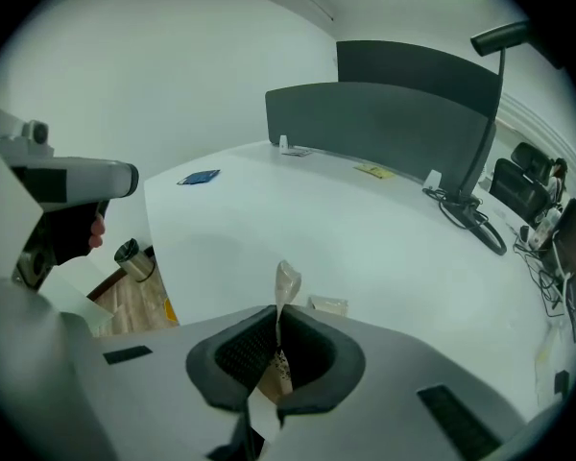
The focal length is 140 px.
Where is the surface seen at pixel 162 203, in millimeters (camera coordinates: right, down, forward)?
(-307, -69, 283)

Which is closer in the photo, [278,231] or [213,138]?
[278,231]

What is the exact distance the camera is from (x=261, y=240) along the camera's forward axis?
19.1cm

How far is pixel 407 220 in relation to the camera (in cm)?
21.9

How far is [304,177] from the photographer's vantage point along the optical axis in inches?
13.61

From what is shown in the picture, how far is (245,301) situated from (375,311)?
5.09 inches

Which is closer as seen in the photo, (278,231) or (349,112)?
(278,231)

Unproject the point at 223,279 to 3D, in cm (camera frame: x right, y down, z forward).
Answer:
(-7.2, 5.4, 14.8)

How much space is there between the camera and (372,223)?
214 mm

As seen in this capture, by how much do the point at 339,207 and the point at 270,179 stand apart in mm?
185

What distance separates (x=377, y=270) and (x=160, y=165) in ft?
4.84

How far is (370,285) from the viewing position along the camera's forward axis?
140 mm

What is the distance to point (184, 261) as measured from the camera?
16.2 cm

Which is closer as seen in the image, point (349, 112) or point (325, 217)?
point (325, 217)

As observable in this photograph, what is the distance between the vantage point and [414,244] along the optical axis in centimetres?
17.9

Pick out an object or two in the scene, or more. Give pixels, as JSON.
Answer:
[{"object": "thin beige wrapper", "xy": [286, 278]}]

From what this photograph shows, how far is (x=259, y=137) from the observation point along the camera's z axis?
1478 millimetres

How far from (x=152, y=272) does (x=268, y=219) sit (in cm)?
140.7
